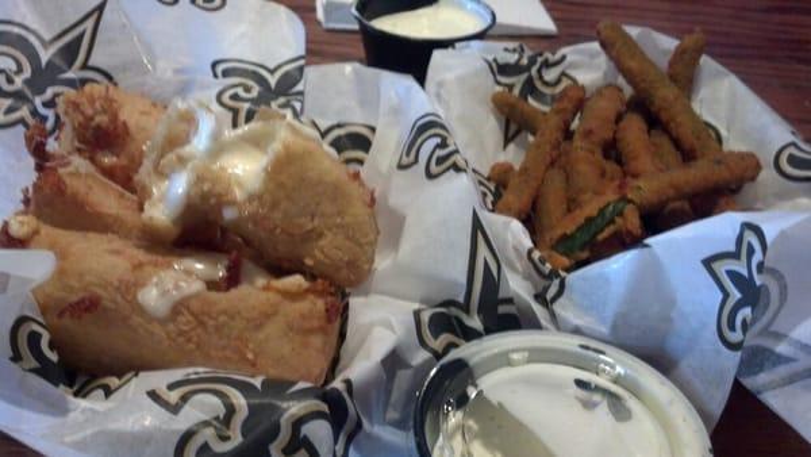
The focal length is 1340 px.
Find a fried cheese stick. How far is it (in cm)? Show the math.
Pixel: (266, 199)
Edge pixels: (145, 161), (377, 231)
Apparent size = √((377 − 145)² + (231 − 161)²) = 242 px
Physical size ≈ 8.5 cm
Depth = focal length × physical size ÷ apparent size = 1340 × 8.5 ÷ 242 = 47.1 cm
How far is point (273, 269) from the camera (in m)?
0.482
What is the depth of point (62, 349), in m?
0.451
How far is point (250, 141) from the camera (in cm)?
47.0
